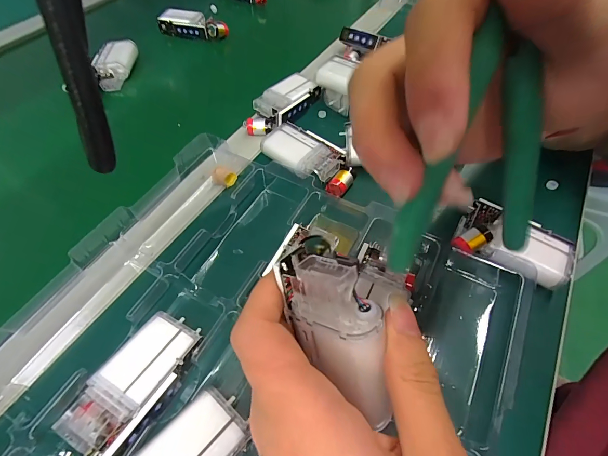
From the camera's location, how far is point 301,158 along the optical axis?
11.66 inches

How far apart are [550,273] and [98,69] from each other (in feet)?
1.731

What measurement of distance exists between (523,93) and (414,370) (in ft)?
0.352

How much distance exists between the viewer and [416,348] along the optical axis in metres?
0.124

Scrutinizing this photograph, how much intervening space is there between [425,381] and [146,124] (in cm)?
50.0

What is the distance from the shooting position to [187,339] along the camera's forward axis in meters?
0.207

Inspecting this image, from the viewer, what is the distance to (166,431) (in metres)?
0.172

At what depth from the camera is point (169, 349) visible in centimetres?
20.2

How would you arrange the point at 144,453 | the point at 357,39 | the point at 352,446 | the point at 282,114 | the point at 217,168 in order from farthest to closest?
the point at 357,39
the point at 282,114
the point at 217,168
the point at 144,453
the point at 352,446

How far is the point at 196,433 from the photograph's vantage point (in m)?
0.173

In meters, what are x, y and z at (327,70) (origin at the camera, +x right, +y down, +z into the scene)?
(0.025, -0.168, 0.340)

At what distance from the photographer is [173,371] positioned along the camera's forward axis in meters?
0.193

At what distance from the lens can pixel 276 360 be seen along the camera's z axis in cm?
11.0

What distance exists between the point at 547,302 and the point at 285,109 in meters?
0.287

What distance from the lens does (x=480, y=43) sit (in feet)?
0.321

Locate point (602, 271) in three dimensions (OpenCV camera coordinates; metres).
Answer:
(0.397, 0.058, 0.422)

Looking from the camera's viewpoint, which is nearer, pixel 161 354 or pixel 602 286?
pixel 161 354

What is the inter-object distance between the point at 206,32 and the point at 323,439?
1.751 feet

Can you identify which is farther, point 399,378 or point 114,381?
point 114,381

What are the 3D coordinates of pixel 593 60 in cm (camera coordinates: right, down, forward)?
(9.1, -5.3, 10.0)

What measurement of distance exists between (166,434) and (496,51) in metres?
0.225

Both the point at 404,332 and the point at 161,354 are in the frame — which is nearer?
the point at 404,332

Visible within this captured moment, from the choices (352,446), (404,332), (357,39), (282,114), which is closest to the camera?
(352,446)
